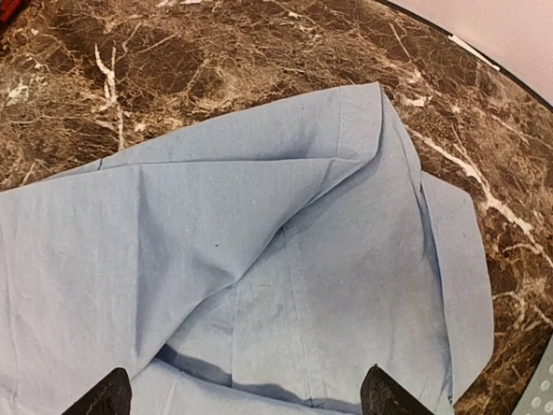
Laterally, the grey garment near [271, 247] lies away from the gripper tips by 1.5 centimeters to the right.
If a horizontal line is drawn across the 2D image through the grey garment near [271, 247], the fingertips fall below it.
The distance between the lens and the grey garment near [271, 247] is 19.5 centimeters.
